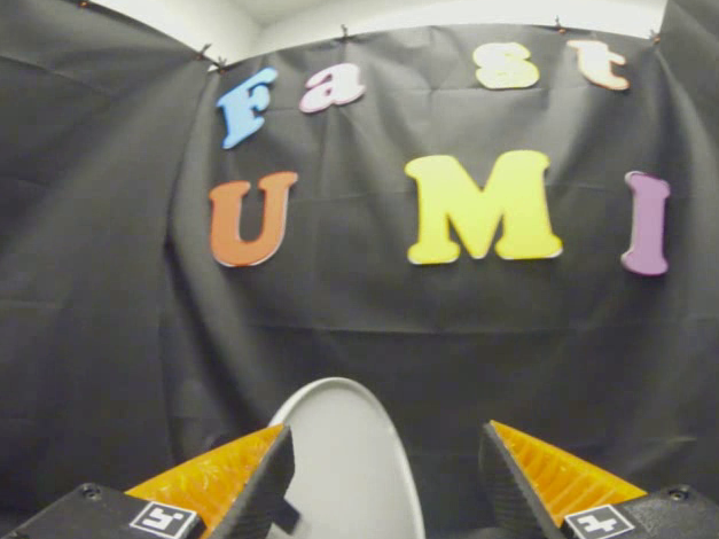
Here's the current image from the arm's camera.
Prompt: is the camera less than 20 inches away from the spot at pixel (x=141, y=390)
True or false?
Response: false

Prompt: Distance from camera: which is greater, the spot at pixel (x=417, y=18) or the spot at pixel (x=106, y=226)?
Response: the spot at pixel (x=417, y=18)

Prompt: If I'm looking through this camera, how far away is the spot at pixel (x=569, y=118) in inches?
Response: 34.7 inches

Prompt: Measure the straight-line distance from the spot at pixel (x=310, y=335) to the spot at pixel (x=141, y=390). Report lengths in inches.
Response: 27.1 inches

